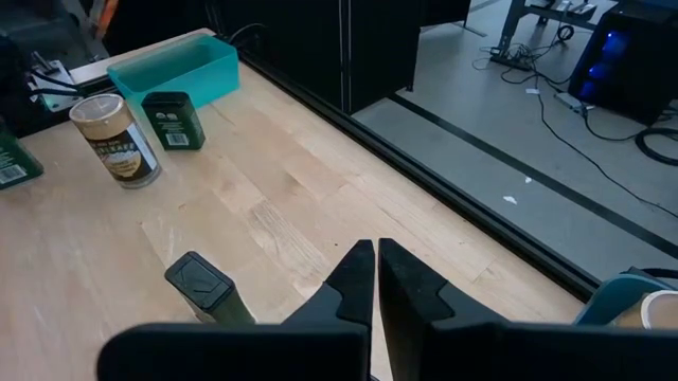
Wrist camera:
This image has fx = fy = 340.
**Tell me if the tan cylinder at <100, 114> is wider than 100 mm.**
No

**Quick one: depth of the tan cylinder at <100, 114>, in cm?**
39.3 cm

